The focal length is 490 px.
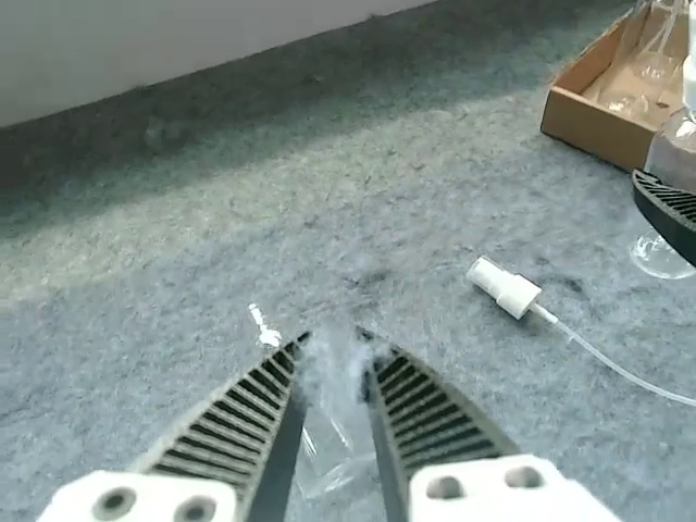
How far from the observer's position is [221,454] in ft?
0.29

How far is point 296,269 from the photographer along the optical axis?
0.34 metres

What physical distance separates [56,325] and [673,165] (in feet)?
1.19

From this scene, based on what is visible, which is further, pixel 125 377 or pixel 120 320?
pixel 120 320

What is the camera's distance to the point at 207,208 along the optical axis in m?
0.38

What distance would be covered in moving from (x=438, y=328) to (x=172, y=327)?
170mm

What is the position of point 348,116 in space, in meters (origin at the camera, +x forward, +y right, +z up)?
(0.418, 0.001, 0.122)

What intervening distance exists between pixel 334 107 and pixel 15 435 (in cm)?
33.0

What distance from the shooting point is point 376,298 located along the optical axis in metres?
0.32

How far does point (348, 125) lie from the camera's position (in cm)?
41.2

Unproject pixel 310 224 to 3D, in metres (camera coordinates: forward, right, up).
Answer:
(0.356, -0.027, 0.026)

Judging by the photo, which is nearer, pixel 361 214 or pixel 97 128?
pixel 361 214

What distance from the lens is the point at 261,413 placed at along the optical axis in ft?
0.33

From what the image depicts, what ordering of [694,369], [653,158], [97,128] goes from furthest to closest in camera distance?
[97,128]
[694,369]
[653,158]

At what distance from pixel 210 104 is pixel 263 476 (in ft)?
1.36

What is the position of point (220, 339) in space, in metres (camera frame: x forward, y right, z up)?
(0.311, -0.081, -0.050)

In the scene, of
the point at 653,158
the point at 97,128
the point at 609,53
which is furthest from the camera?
the point at 97,128

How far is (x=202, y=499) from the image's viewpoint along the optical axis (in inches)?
2.99

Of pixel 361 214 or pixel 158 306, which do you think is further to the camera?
pixel 361 214

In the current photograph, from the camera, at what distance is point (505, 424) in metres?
0.27

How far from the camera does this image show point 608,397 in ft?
0.88

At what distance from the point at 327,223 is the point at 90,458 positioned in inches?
8.08

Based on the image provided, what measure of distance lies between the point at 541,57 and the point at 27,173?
1.496ft
